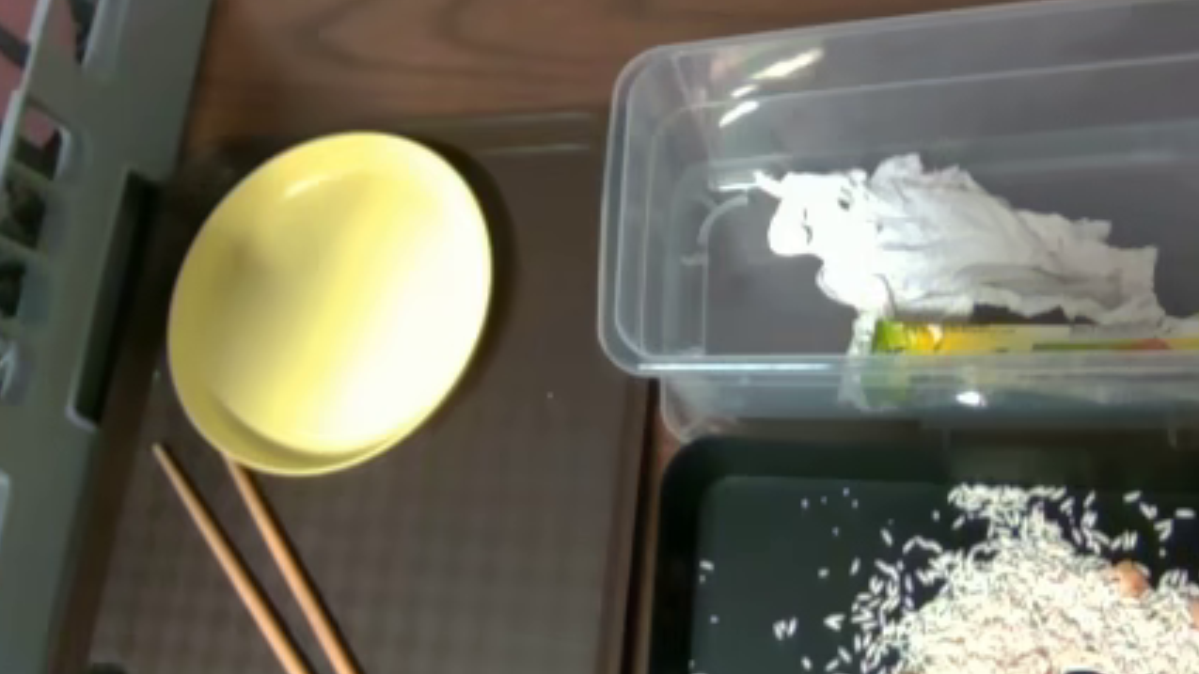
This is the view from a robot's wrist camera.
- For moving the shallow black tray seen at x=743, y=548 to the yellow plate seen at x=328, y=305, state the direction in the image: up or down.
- Up.
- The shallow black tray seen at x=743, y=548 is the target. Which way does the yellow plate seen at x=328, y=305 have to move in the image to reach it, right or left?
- Right.
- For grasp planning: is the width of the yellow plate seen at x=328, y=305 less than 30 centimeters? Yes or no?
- Yes.
